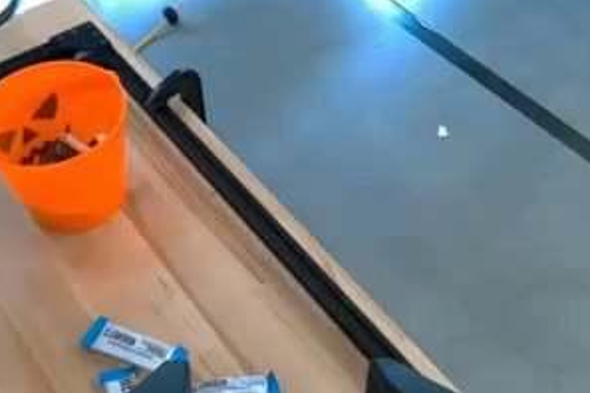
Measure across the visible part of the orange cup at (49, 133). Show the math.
Actual span: about 16.9 cm
Edges: (49, 62), (49, 229)
Apparent span = 229 - 62 = 167 px
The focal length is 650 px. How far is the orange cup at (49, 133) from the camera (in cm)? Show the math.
Depth = focal length * actual span / apparent span = 650 * 16.9 / 167 = 65.8 cm
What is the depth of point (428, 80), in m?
2.066
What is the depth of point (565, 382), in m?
1.477
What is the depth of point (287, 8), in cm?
230.8
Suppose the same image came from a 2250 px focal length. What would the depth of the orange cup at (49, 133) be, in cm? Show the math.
Depth = focal length * actual span / apparent span = 2250 * 16.9 / 167 = 227.7 cm
